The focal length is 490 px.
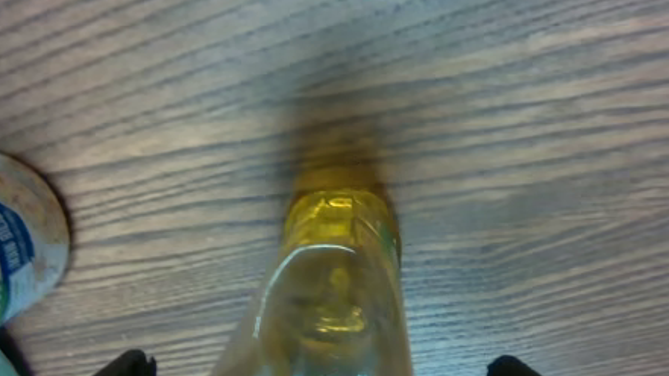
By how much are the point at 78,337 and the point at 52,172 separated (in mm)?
74

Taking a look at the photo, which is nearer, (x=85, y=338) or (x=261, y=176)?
(x=261, y=176)

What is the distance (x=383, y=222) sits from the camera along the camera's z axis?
0.18 m

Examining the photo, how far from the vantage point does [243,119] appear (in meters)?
0.19

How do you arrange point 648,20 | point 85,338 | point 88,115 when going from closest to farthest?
point 648,20
point 88,115
point 85,338

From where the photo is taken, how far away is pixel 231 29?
17.9cm

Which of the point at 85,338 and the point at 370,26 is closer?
the point at 370,26

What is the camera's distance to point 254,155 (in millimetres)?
189

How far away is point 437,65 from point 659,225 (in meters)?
0.10

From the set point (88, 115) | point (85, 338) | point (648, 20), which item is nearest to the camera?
point (648, 20)

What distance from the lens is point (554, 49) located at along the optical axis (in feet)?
0.56

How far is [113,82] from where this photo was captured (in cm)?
18.6

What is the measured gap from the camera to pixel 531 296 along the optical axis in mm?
194

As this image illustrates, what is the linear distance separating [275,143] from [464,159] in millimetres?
71

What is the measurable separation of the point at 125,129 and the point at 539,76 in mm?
155

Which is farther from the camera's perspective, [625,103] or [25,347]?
[25,347]

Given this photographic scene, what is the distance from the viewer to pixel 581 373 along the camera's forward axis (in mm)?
200

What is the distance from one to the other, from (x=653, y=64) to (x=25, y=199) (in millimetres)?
230

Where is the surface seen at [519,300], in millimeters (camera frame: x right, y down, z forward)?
(74, 45, 194)

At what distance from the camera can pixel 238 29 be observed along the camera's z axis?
0.18 metres

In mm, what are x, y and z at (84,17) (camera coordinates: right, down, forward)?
(-92, -63, 181)

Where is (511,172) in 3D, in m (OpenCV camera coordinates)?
(0.066, -0.006, 0.183)

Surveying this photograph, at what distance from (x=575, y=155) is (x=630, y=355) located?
0.287 feet
